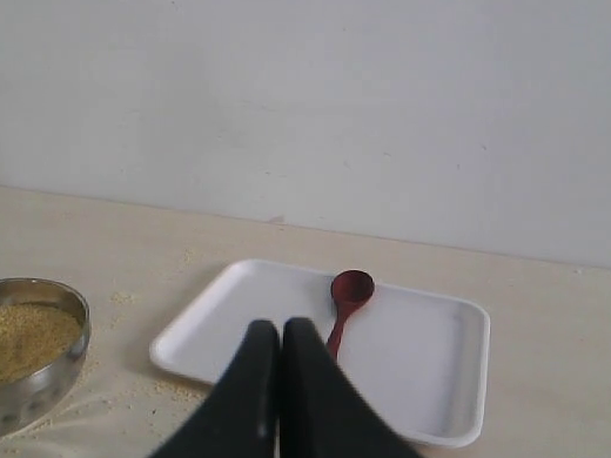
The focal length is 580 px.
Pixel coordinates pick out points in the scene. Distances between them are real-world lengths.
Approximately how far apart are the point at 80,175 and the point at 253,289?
364 millimetres

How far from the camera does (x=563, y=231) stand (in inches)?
25.74

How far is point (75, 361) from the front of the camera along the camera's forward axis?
1.293 feet

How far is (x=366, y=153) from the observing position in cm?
67.3

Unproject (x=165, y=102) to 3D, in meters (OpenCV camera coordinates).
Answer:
(-0.176, -0.158, 0.716)

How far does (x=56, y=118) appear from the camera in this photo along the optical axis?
30.37 inches

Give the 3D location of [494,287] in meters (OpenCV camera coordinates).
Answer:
(0.196, 0.060, 0.618)

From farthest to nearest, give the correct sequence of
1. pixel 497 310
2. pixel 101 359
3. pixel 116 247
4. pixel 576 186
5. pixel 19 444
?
1. pixel 116 247
2. pixel 576 186
3. pixel 497 310
4. pixel 101 359
5. pixel 19 444

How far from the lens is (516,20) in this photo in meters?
0.567

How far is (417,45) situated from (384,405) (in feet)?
1.195

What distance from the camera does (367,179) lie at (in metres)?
0.687

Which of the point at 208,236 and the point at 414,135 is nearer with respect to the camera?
the point at 414,135

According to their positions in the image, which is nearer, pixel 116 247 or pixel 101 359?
pixel 101 359

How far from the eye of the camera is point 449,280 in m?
0.628

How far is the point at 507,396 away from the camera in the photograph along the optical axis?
0.464 m

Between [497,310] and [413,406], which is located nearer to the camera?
[413,406]

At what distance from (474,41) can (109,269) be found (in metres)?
0.449

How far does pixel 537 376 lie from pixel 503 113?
27.1 centimetres

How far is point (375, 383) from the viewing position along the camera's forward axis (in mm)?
470

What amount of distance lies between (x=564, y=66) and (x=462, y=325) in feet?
0.894

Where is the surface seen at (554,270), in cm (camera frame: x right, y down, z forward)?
(27.2, 4.5, 65.4)

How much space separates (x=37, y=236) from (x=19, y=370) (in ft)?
1.061

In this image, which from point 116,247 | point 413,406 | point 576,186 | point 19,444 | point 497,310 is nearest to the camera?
point 19,444
